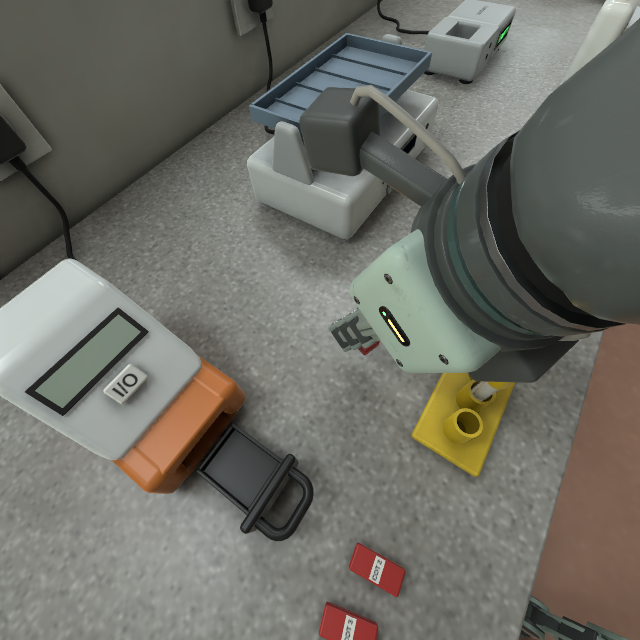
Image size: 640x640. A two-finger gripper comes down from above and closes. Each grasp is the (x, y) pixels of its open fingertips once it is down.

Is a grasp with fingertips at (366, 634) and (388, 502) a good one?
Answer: No

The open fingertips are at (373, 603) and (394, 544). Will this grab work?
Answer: Yes

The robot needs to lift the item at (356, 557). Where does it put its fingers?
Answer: [[365, 599], [385, 537]]

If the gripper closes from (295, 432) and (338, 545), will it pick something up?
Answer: No

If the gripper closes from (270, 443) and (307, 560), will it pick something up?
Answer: Yes

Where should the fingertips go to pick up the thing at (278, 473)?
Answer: [[260, 481], [317, 527]]

